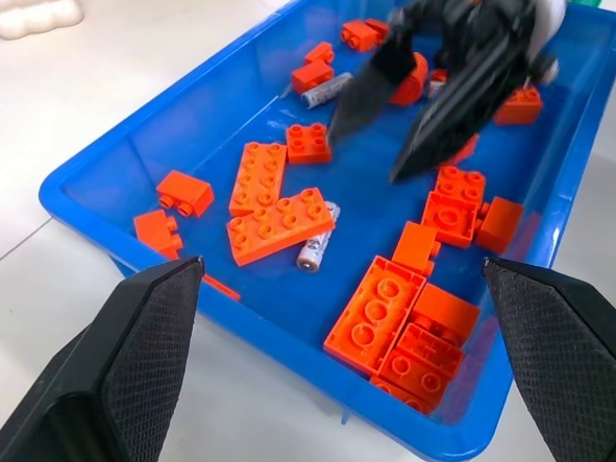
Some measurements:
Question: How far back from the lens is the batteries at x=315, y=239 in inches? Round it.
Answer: 9 inches

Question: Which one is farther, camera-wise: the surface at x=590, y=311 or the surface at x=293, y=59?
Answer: the surface at x=293, y=59

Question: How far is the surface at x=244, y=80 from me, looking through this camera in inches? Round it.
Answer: 11 inches

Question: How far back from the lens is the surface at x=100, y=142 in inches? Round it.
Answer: 9 inches

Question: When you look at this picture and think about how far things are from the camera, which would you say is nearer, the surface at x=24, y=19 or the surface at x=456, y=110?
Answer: the surface at x=456, y=110

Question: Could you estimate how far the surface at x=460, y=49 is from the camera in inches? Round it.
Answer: 8 inches

